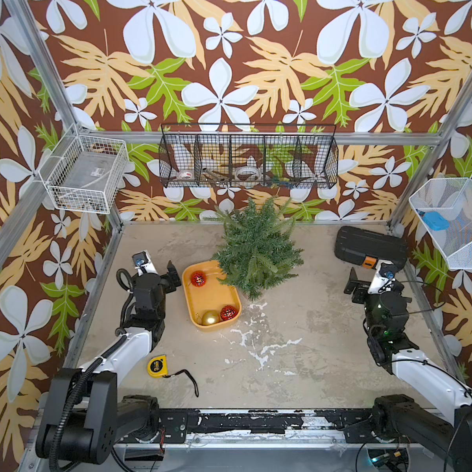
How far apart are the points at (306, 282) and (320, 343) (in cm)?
22.8
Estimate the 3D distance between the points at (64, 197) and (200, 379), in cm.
63.3
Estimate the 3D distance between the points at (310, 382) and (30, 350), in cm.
75.9
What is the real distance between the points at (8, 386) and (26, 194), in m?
0.46
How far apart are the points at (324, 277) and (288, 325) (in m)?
0.24
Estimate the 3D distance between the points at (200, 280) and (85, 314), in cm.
42.4
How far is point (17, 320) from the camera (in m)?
0.70
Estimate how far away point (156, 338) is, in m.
0.65
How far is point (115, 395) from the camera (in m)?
0.45
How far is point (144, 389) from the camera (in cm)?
82.1
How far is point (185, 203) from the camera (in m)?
1.20
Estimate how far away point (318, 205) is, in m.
1.20
